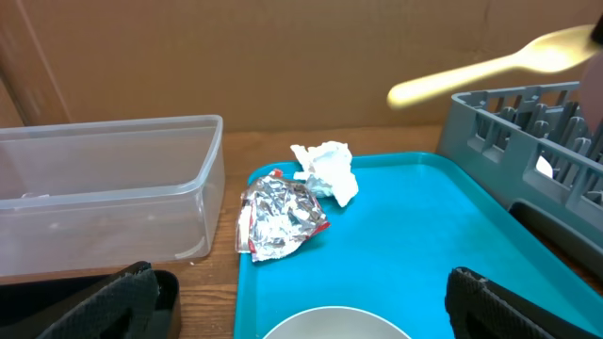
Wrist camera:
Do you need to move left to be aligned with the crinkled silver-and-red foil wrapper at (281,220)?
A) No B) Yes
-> B)
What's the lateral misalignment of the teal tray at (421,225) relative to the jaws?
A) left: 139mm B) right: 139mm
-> B)
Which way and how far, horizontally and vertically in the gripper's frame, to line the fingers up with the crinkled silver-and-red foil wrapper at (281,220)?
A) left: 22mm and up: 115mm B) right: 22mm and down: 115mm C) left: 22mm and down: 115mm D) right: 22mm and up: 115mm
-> C)
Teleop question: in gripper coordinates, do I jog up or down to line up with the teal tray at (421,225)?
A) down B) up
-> A)
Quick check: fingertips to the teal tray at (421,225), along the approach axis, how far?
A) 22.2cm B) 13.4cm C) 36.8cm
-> A)
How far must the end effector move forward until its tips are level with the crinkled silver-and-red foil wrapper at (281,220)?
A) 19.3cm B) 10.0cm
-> A)
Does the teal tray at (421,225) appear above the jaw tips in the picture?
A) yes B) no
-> A)
